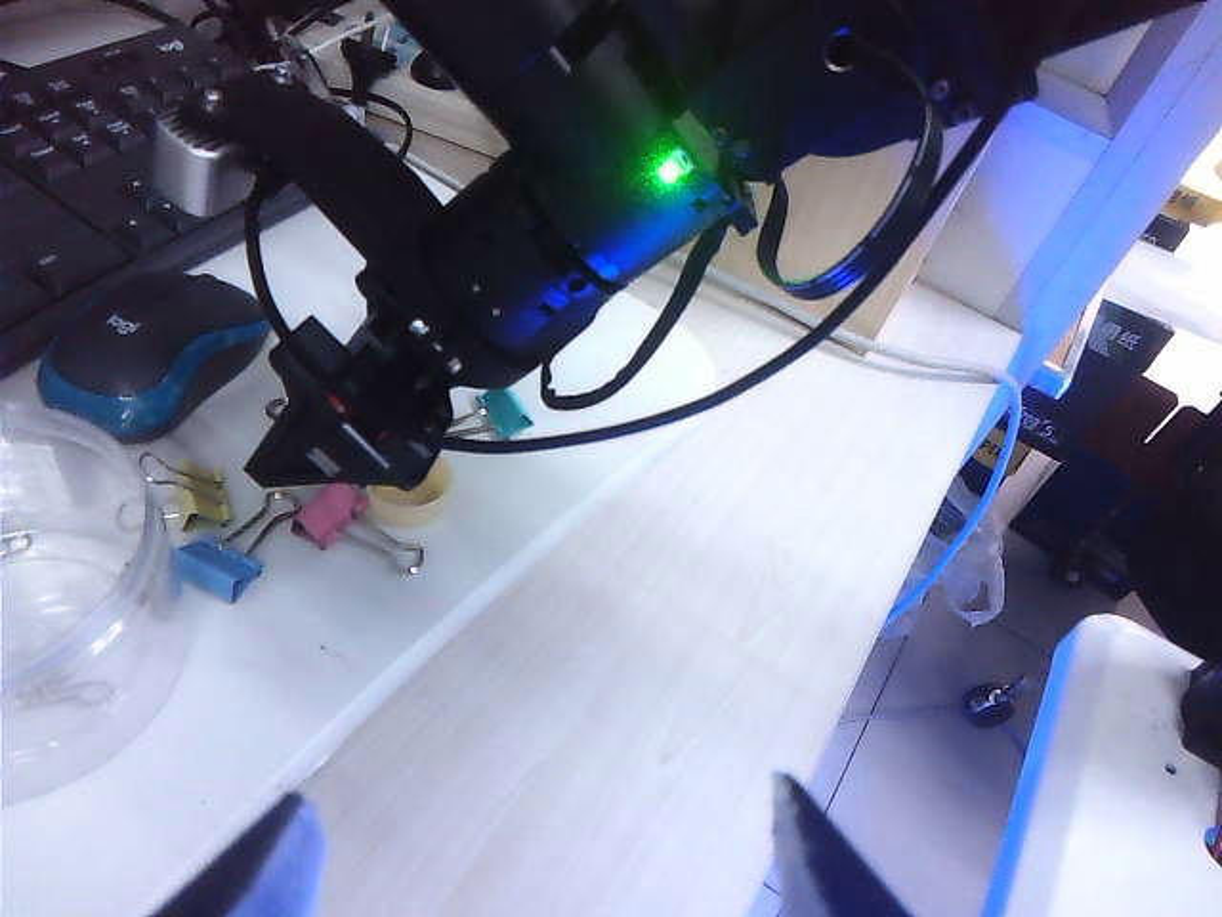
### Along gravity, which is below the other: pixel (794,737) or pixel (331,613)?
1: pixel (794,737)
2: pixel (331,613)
1

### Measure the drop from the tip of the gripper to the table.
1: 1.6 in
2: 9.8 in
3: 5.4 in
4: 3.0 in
2

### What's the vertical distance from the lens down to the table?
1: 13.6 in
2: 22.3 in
1

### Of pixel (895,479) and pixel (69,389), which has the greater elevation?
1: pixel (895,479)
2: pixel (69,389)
2

